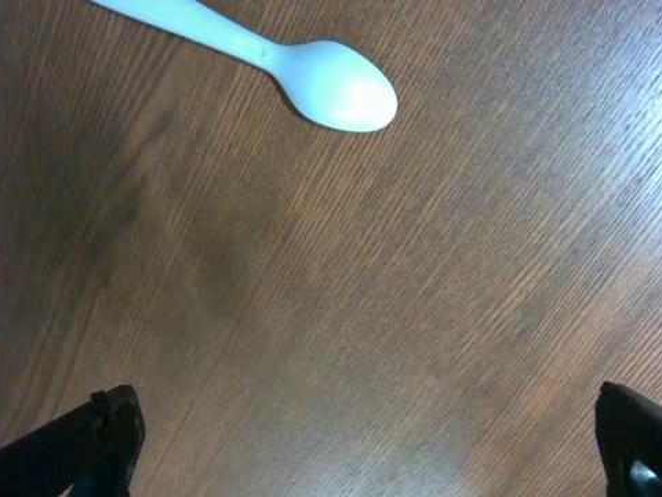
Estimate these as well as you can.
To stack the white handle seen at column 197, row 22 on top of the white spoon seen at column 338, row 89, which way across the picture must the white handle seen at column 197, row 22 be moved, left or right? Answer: right
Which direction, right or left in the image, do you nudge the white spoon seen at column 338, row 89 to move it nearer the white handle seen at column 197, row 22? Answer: left
